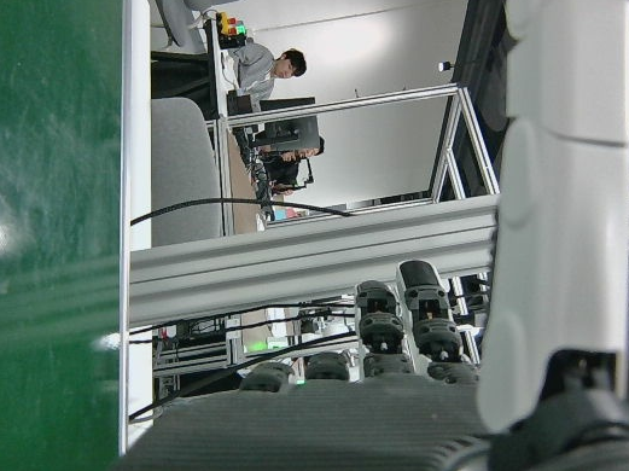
1. Is the surface at (606, 296) more remote from the camera than the surface at (111, 12)? Reply YES or NO.
NO
2. What depth would a depth sensor at the camera report for the surface at (569, 429) (centimeters)?
6.0 centimeters
3. Let me know the depth of the surface at (24, 325). Give it in centimeters.
22.4 centimeters
